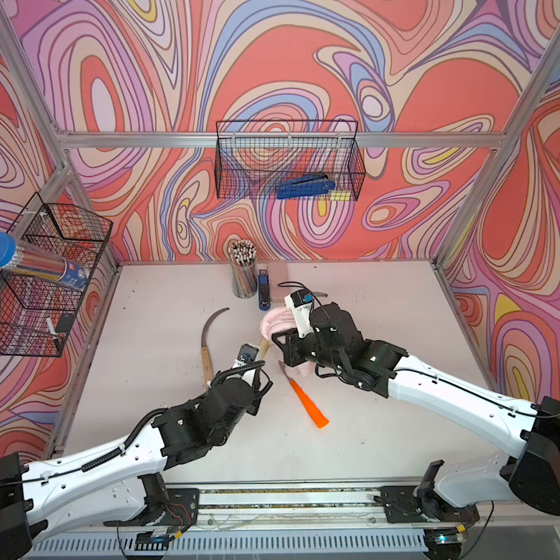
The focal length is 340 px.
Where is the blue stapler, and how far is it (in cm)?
(263, 279), 114.0 cm
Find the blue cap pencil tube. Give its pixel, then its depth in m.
(61, 269), 0.742 m
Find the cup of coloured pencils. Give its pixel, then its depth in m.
(244, 276), 1.051 m
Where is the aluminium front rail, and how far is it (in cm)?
(188, 506), 74.3 cm
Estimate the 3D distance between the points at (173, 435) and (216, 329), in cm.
52.5
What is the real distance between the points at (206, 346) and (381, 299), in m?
0.582
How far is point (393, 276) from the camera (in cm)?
118.8
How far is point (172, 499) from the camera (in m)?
0.752
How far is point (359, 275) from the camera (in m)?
1.195
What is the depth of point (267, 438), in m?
0.854
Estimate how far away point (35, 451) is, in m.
0.846
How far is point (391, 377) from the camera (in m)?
0.524
